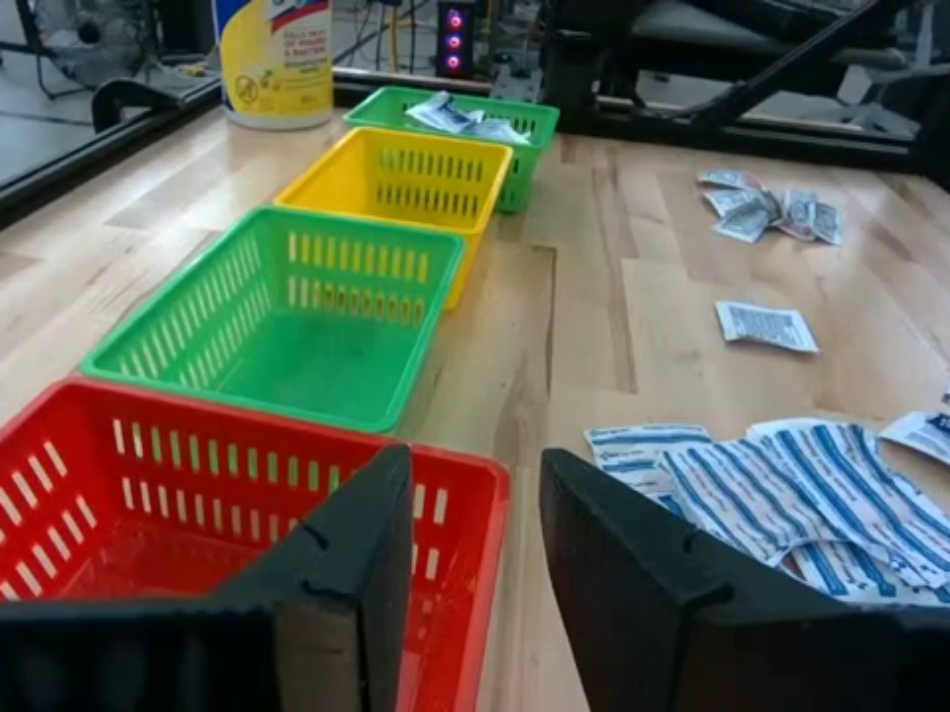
In a 180-degree rotated copy of this photo, is the gripper to the right of the white printed packet located at x=935, y=434?
[A] no
[B] yes
Answer: [B]
For the longest reach from an image edge to the green tray located at x=287, y=327, should the arm enter from the left or right edge?
[A] left
[B] right
Answer: [B]
